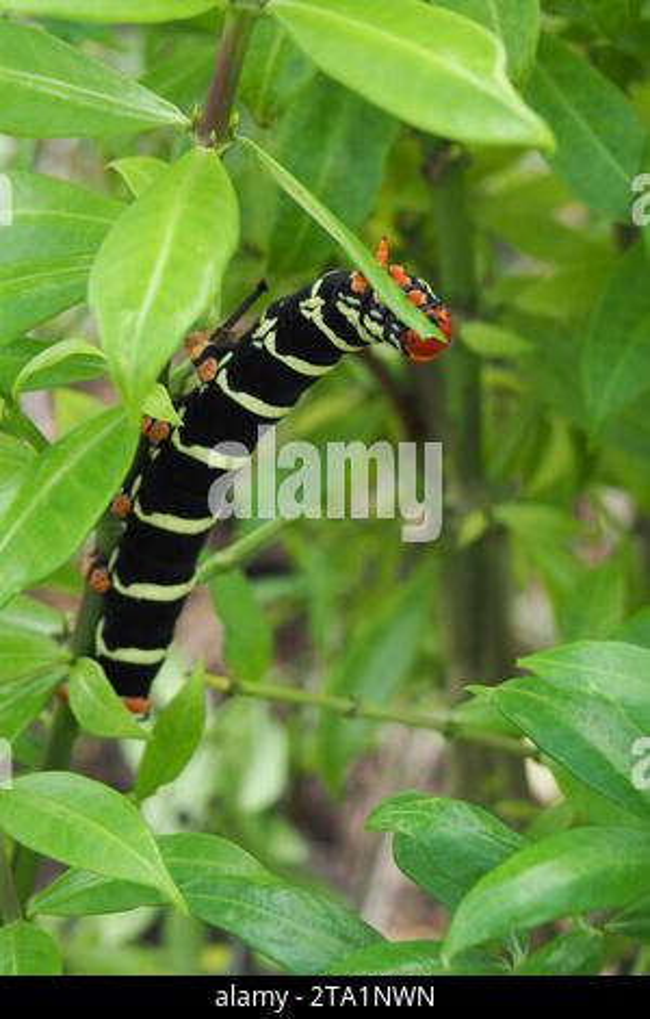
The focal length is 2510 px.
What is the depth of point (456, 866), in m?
0.511
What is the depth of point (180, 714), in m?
0.582
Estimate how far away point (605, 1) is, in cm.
58.2
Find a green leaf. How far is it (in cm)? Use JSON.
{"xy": [235, 905], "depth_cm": 52.1}
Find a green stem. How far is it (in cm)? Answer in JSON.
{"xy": [367, 714], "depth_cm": 67.1}
